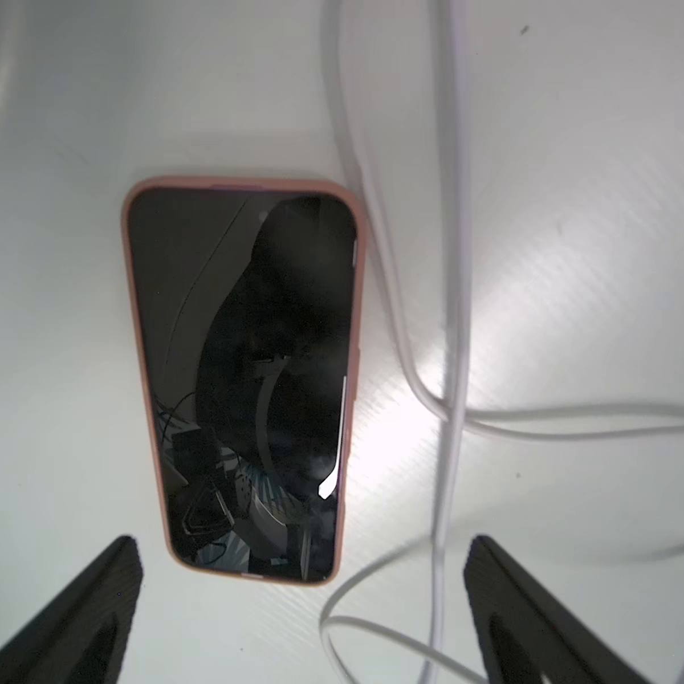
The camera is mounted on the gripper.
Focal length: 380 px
### Roughly how long would you say the phone is, in meters? Roughly is fine.
~0.15m

### Width across the phone, please. Give it in meters. Roughly is fine.
~0.08m

### Depth of the phone from the viewer, in meters? Roughly is fine.
~0.14m

